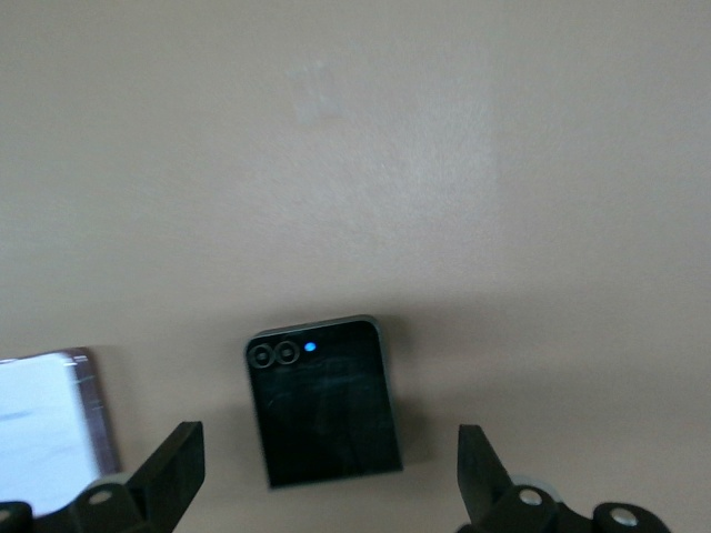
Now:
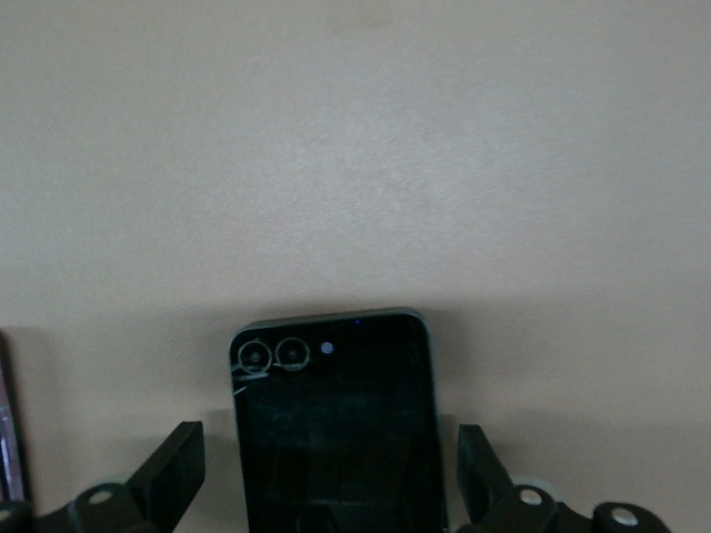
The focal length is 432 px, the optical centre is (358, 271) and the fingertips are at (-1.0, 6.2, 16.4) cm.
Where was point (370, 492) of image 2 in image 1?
[347, 441]
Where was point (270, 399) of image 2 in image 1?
[275, 382]
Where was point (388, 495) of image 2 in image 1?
[361, 443]
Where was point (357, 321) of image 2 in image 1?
[329, 327]
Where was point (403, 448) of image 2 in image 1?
[367, 410]
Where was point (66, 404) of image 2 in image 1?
[137, 397]
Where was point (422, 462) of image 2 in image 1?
[380, 419]
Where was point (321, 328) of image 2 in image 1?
[305, 333]
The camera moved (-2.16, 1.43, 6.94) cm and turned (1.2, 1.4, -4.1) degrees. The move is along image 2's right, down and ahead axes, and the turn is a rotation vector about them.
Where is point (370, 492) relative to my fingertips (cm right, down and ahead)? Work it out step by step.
Match in image 1: (347, 441)
Lens distortion: small
Without the rotation = (347, 441) rotated by (-1.2, -1.4, 4.1) degrees = (324, 450)
Parallax in x = 324 − 370 = -46 px
Pixels from centre = 324 − 358 = -34 px
Depth = (focal length × move right − pixels from centre × move ahead) / parallax = (432 × (-2.16) − (-34) × 6.94) / (-46) = (-933.12 − (-235.96)) / (-46) = -697.16 / (-46) = 15.2 cm
Right of the camera = (x − centre x) × depth / focal length = (370 − 358) × 15.2 / 432 = 0.4 cm
Down from the camera = (y − centre y) × depth / focal length = (492 − 271) × 15.2 / 432 = 7.8 cm
Offset = (right, down, depth) − fingertips = (0.4, 7.8, 15.2) − (-1.0, 6.2, 16.4) = (1.4, 1.6, -1.2) cm
If I closed now, would that point be between the fingertips? maybe
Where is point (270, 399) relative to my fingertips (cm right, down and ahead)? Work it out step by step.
Match in image 1: (275, 382)
Lens distortion: small
Without the rotation = (275, 382) rotated by (-1.2, -1.4, 4.1) degrees = (255, 386)
Parallax in x = 255 − 270 = -15 px
Pixels from centre = 255 − 358 = -103 px
Depth = (focal length × move right − pixels from centre × move ahead) / parallax = (432 × (-2.16) − (-103) × 6.94) / (-15) = (-933.12 − (-714.82)) / (-15) = -218.3 / (-15) = 14.6 cm
Right of the camera = (x − centre x) × depth / focal length = (270 − 358) × 14.6 / 432 = -3.0 cm
Down from the camera = (y − centre y) × depth / focal length = (399 − 271) × 14.6 / 432 = 4.3 cm
Offset = (right, down, depth) − fingertips = (-3.0, 4.3, 14.6) − (-1.0, 6.2, 16.4) = (-2.0, -1.9, -1.8) cm
If I closed now, would that point be between the fingertips? no
